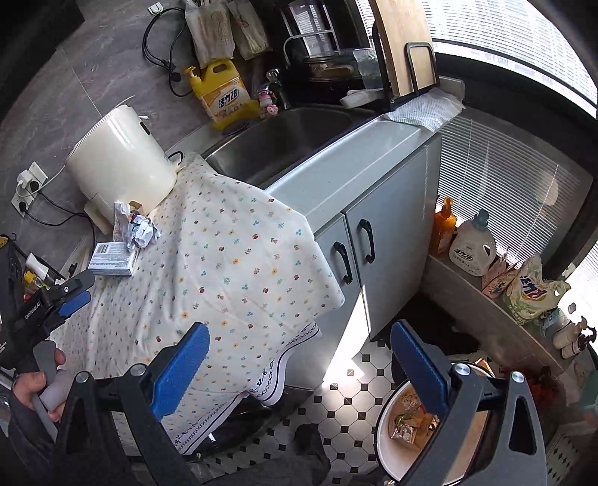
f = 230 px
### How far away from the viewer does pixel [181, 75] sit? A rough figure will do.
45 centimeters

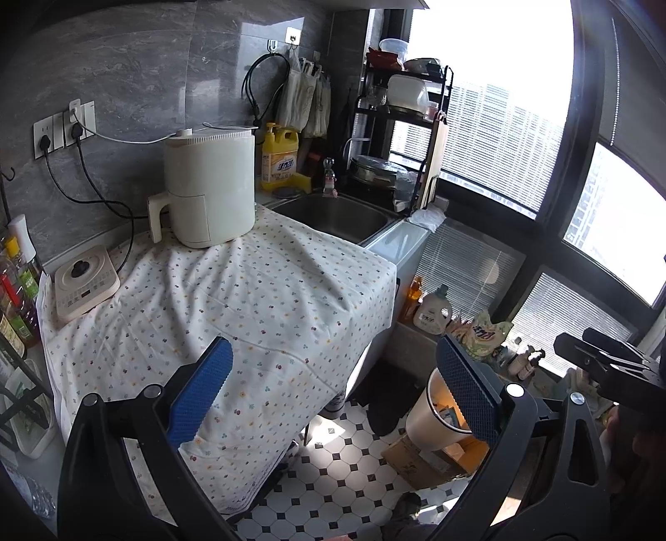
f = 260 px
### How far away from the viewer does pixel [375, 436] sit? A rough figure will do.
105 centimeters

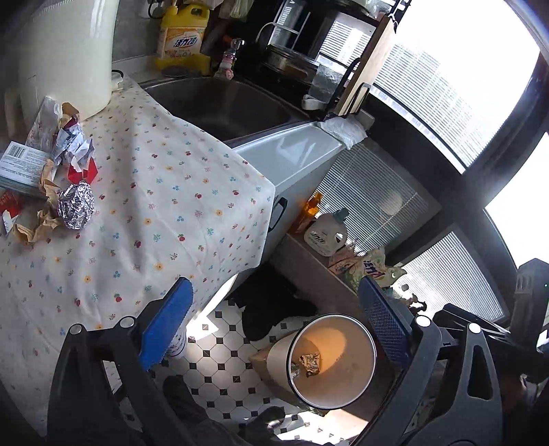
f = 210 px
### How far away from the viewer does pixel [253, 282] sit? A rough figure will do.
116 centimeters

